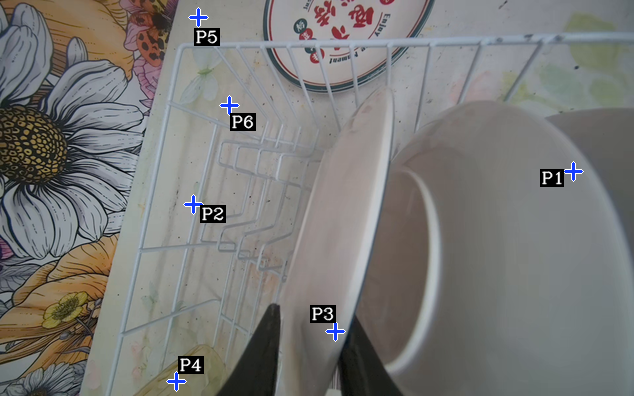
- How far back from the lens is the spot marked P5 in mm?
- About 381 mm
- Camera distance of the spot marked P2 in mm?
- About 358 mm
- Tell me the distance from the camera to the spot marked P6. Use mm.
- About 341 mm
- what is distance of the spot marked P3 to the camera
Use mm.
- About 63 mm
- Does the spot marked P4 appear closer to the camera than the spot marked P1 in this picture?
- No
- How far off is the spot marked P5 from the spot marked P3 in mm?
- About 488 mm
